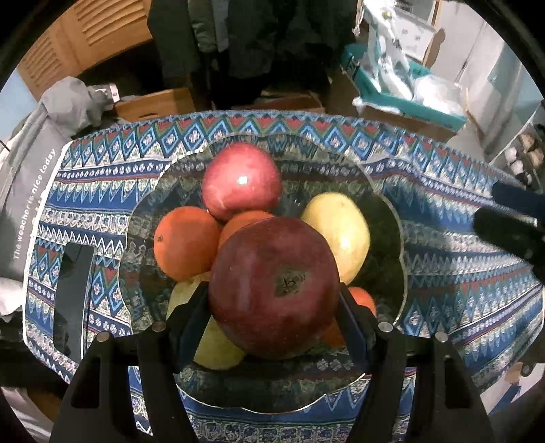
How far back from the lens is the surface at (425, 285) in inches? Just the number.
6.4
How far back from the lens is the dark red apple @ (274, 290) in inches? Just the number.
3.0
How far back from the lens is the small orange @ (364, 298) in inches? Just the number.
5.2
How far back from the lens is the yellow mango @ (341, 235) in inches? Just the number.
5.6
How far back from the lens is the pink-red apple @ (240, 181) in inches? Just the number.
6.0
